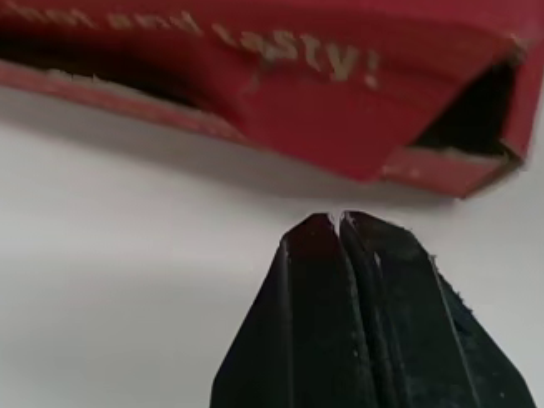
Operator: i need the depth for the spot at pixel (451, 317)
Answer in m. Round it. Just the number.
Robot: 0.07
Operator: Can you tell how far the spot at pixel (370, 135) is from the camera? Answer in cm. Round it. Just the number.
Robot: 13
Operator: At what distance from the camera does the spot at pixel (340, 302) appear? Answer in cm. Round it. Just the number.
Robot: 7
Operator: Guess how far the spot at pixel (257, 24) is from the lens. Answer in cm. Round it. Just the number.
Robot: 11
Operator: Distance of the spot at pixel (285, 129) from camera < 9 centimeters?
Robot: no
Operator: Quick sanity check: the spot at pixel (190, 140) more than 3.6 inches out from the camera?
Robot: yes
